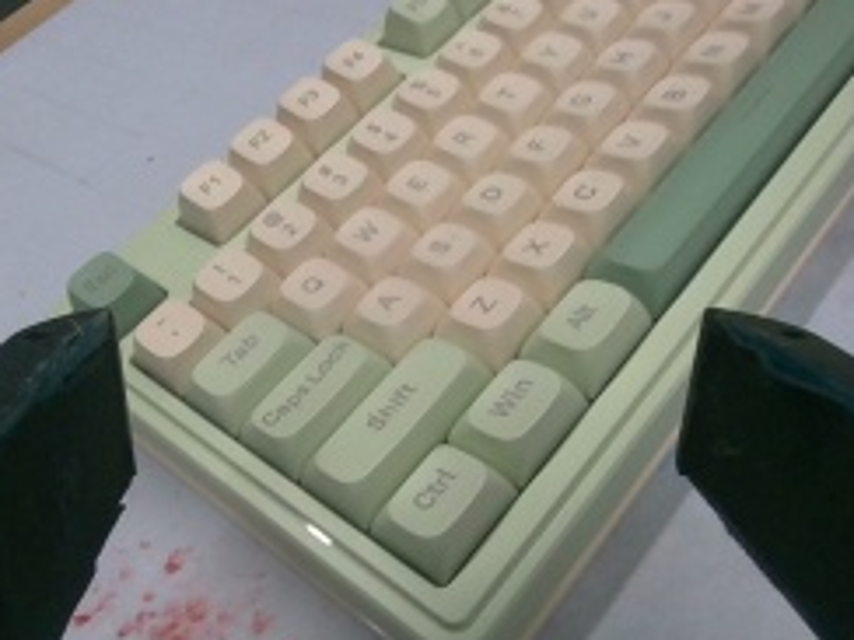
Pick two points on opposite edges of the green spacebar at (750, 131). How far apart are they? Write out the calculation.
Physical size ≈ 1.7 cm
Opposite edges: (725, 110), (780, 158)
Size in the image = √((780 - 725)² + (158 - 110)²) = 73 px
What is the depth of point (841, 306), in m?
0.168
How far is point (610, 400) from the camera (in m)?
0.146
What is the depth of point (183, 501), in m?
0.187
